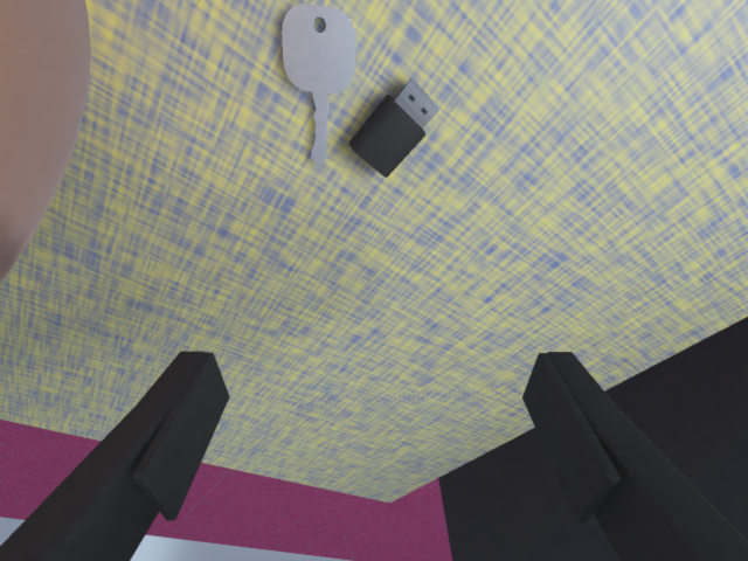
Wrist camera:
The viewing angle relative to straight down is 39 degrees.
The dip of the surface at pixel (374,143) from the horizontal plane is 2 degrees.
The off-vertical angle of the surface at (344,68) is 90 degrees.
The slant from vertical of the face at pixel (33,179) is 14 degrees.
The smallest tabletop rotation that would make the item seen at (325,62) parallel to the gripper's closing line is 83 degrees.
